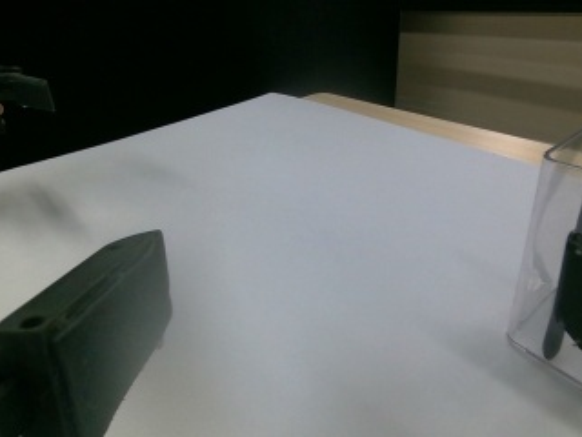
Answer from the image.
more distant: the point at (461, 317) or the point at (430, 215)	point at (430, 215)
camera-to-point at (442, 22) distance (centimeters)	144.1
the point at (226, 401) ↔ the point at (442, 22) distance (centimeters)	161.8
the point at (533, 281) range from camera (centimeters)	16.4
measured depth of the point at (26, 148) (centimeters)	71.6
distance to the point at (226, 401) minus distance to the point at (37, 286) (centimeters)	-10.1
